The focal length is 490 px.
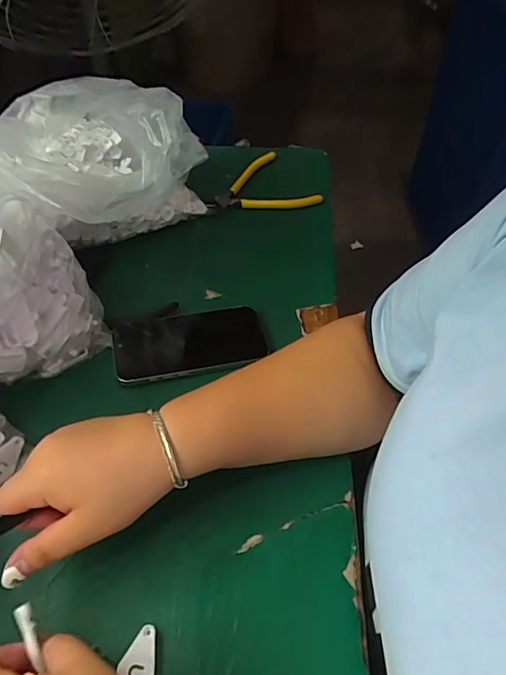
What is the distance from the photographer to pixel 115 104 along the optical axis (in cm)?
48.2

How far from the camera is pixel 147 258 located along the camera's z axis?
58.8 centimetres

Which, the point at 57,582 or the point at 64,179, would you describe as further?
the point at 64,179

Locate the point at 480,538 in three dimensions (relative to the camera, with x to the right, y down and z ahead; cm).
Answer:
(9.6, 8.5, 20.5)

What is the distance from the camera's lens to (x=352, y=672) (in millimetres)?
326

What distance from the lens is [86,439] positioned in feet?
1.085

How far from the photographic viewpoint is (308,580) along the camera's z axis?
35.9 cm

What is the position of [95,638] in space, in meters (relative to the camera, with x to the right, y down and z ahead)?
(-0.107, 0.205, 0.333)

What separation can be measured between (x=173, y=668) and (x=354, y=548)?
0.496 ft

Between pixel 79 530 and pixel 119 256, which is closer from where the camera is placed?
pixel 79 530

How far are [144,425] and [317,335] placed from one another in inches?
6.32

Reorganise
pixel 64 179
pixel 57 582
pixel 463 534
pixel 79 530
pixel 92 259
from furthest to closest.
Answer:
1. pixel 92 259
2. pixel 64 179
3. pixel 57 582
4. pixel 79 530
5. pixel 463 534

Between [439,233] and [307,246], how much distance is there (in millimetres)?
1309

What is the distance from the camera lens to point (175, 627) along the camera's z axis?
336mm

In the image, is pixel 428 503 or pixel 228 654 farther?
pixel 228 654

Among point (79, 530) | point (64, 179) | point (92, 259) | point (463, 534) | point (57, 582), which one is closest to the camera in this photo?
point (463, 534)

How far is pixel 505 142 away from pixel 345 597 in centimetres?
135.3

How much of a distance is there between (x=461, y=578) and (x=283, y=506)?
0.199 metres

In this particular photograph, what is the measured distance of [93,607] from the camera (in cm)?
34.2

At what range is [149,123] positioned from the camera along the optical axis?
430mm

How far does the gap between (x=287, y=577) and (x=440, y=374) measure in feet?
0.660

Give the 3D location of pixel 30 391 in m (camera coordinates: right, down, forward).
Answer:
(-0.202, 0.049, 0.445)

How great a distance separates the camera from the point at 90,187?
40.8cm
